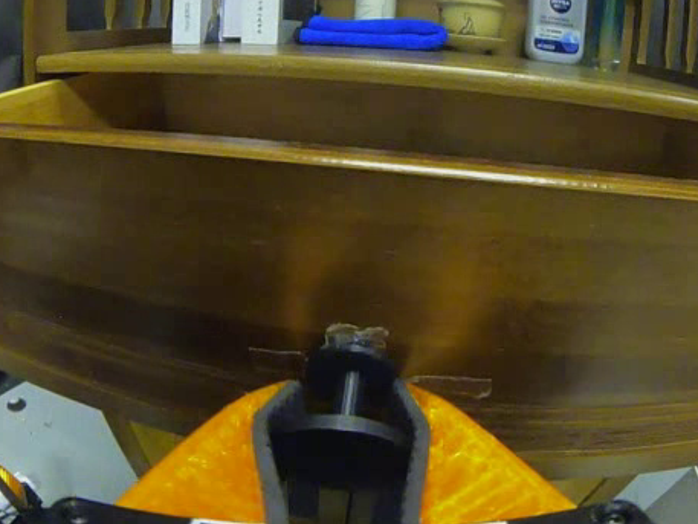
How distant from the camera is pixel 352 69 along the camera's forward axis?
0.857 feet

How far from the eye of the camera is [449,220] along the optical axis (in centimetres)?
13.3

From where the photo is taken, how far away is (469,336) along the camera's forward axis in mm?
152

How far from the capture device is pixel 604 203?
12.4 cm

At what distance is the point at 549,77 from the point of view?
25.4cm

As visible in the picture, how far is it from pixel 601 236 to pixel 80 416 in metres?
1.014

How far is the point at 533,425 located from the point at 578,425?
18 millimetres

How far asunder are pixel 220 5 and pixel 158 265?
378 millimetres

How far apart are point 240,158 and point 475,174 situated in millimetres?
63

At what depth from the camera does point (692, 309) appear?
0.139m

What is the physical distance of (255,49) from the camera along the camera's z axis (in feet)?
1.064

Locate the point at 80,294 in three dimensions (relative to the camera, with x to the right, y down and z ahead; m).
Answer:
(-0.099, 0.017, 0.167)

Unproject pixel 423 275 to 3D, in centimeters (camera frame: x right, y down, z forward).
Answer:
(2.1, 0.5, 14.3)

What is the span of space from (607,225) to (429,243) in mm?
51

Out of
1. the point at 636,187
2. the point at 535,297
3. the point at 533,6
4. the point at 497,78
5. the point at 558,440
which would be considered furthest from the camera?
the point at 533,6

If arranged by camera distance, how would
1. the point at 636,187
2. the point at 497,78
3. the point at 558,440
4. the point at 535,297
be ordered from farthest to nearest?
the point at 497,78
the point at 558,440
the point at 535,297
the point at 636,187

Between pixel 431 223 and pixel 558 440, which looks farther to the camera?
pixel 558 440

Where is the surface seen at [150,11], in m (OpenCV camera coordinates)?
(-0.199, -0.274, 0.404)

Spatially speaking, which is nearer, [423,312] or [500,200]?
[500,200]

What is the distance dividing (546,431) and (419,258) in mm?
96

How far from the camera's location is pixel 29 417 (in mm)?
822

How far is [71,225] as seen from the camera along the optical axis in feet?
0.498
